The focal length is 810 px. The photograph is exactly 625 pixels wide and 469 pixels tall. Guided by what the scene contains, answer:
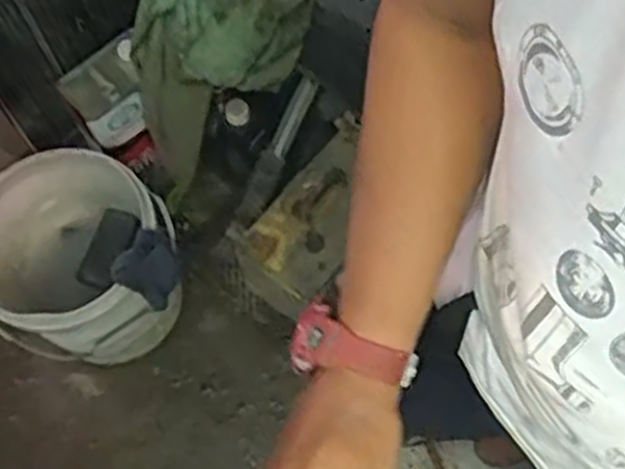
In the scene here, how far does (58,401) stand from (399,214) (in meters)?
1.104

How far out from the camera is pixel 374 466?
47.7 centimetres

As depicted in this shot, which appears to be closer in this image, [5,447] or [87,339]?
[87,339]

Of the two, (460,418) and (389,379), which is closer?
(389,379)

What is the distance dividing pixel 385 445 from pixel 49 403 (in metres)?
1.075

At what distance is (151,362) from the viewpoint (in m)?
1.440

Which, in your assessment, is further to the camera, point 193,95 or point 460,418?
point 193,95

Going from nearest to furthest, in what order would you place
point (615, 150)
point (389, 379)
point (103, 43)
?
point (615, 150), point (389, 379), point (103, 43)

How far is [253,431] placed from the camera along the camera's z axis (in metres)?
1.364

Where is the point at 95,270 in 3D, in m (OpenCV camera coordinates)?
(-0.374, 0.063, 1.428)

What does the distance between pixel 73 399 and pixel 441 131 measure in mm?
1136

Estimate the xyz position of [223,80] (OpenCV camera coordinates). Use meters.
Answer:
(-0.133, -0.231, 1.253)

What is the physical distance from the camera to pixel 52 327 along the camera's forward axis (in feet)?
3.845

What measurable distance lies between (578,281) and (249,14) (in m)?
0.939

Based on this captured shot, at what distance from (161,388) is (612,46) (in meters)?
1.242

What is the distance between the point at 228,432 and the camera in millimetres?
1367

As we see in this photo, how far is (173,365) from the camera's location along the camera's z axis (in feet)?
4.699

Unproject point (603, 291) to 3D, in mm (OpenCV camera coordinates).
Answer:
(127, 25, 349)

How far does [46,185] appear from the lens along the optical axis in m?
1.340

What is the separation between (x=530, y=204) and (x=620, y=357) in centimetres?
8.1

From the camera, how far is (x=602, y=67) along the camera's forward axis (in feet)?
0.957

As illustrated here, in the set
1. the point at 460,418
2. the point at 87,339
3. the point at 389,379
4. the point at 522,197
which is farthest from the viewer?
the point at 87,339

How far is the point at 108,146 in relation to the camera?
142.4cm
